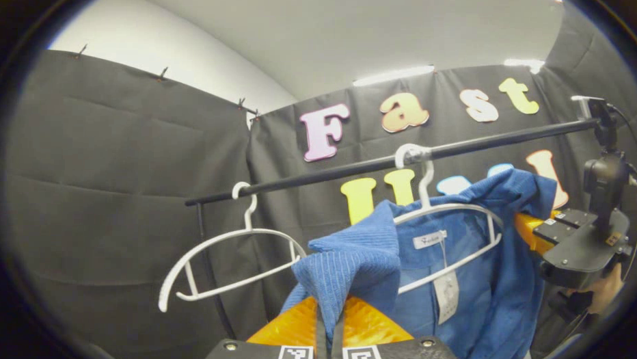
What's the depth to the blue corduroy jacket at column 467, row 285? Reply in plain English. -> 8.7 in from the camera.
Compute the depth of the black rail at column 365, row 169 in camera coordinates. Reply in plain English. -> About 12.0 in from the camera.
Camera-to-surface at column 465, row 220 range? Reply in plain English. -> Its depth is about 10.5 in.
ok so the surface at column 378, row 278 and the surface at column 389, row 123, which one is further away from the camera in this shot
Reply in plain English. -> Farther: the surface at column 389, row 123
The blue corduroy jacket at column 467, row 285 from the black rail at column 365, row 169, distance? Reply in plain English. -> Around 10.0 in.
